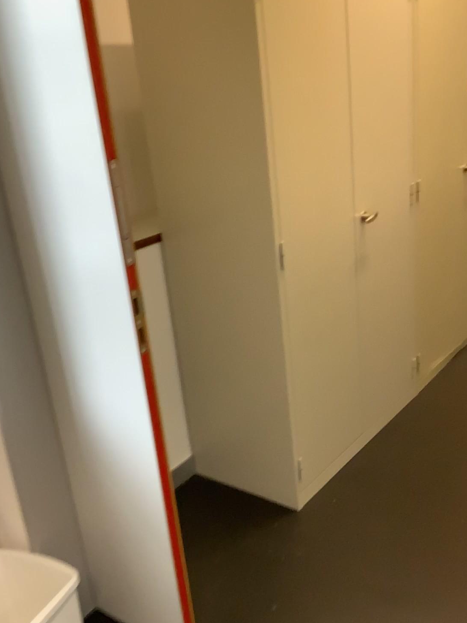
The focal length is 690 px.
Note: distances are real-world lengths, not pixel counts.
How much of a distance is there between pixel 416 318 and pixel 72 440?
1.83 meters

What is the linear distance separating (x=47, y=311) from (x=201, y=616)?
1.04 metres

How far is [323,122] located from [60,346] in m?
1.14

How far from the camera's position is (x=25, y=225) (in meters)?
1.65

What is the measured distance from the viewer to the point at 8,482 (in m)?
1.86

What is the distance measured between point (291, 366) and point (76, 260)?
96 cm

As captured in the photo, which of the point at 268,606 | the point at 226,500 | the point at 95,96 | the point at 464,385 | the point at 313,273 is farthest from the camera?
the point at 464,385

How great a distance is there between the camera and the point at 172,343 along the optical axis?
2.54m

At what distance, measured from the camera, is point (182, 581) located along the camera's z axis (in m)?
1.99

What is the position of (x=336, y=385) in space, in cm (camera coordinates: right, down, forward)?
(39, 28, 259)

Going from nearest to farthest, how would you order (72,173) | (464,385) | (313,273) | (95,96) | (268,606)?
(95,96), (72,173), (268,606), (313,273), (464,385)

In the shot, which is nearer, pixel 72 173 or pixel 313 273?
pixel 72 173

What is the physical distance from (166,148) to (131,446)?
3.43ft

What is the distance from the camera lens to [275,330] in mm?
2258

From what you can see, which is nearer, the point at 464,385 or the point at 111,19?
the point at 111,19

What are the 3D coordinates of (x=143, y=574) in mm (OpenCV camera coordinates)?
(-241, 707, 1845)

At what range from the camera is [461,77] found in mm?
3164

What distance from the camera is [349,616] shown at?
78.2 inches

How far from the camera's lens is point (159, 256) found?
2456mm

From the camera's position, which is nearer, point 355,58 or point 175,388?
point 355,58

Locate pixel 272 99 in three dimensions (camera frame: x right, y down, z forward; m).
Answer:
(0.12, -0.64, 2.09)

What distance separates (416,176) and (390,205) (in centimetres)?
27

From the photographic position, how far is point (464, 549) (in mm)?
2202
